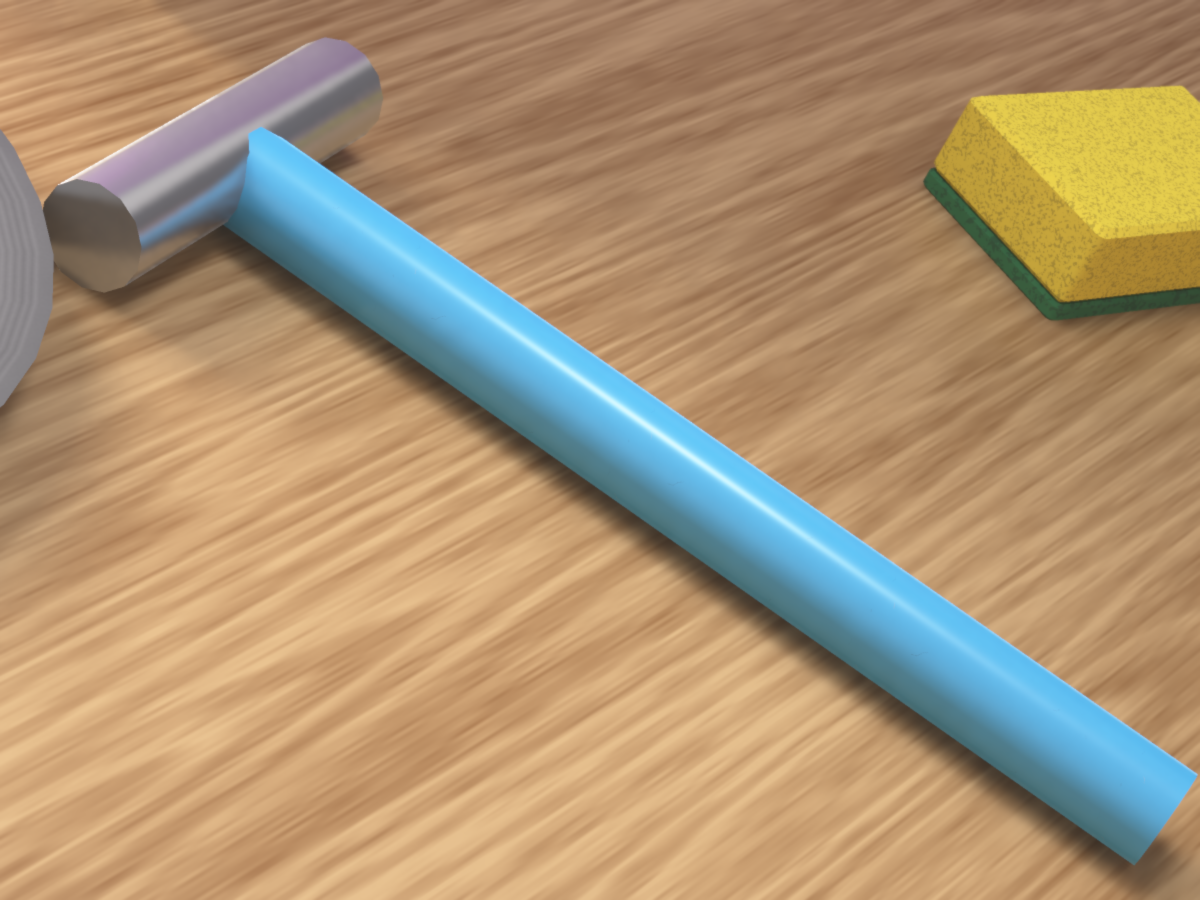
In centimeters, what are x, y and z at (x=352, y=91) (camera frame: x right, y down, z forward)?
(-6.1, -8.8, 82.8)

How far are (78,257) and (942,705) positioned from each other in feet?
0.718

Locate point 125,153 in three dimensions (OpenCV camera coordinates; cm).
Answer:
(-10.8, -6.7, 76.7)

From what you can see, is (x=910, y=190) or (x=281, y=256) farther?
(x=910, y=190)

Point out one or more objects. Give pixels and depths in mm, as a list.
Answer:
- hammer [592,422]: 771 mm

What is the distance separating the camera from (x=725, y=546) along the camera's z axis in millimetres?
766

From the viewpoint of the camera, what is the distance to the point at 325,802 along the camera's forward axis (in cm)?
66.9

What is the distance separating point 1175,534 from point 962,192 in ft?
0.424

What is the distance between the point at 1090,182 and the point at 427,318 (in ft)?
0.780

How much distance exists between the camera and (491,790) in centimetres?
69.2

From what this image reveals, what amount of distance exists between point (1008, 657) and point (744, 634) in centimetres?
6.0

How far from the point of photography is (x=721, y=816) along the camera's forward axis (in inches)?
28.18

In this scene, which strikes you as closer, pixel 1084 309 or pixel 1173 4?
pixel 1084 309

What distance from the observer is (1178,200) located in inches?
37.27

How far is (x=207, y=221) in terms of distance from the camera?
2.550ft

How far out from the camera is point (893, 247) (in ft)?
3.046

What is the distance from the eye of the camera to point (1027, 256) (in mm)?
935
